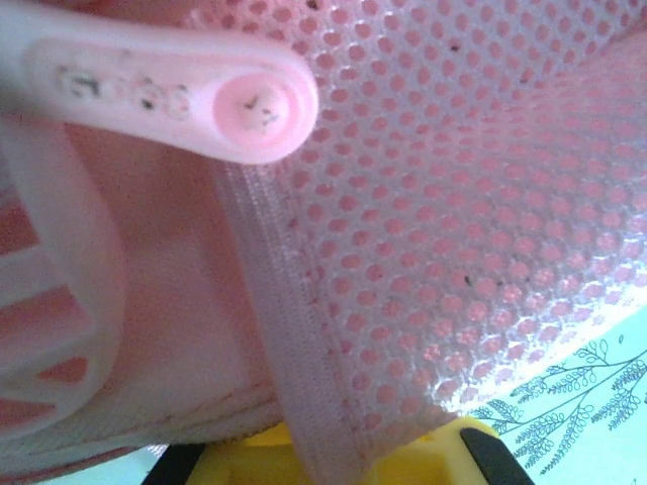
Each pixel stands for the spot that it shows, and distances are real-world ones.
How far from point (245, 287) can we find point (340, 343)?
0.018 m

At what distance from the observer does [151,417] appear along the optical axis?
0.064 m

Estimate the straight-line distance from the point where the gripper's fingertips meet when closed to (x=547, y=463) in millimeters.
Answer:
92

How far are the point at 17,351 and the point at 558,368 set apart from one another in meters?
0.149

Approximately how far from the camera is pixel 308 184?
2.59 inches

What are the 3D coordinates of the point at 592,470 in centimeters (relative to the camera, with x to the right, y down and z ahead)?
(9.1, 7.8, 13.3)

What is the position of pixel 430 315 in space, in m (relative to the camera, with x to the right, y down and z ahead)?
(0.017, 0.012, 0.063)

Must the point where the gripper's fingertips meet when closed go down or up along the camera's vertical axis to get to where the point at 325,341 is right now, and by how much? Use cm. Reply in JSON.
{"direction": "up", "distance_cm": 1.9}

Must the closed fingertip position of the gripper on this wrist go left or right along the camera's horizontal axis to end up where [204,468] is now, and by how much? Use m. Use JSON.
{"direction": "left", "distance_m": 0.019}

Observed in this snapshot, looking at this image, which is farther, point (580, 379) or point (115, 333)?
point (580, 379)

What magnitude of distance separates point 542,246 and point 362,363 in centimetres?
3.6

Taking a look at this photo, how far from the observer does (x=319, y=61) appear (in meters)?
0.068

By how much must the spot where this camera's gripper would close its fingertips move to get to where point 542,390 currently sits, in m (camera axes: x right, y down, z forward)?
(0.071, 0.016, 0.039)

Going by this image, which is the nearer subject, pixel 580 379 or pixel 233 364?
pixel 233 364

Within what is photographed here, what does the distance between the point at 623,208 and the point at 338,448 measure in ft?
0.202

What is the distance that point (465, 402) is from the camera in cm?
6.2

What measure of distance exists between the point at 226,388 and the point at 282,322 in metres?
0.014

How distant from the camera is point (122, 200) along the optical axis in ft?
0.210

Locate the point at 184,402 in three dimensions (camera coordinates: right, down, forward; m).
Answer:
(-0.023, 0.026, 0.064)

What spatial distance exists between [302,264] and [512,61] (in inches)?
2.28

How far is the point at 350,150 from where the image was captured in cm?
6.9

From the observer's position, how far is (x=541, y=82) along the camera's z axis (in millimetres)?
77

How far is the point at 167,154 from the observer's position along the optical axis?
63mm

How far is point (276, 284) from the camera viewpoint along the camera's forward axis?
2.45 inches

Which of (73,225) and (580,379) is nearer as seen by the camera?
(73,225)
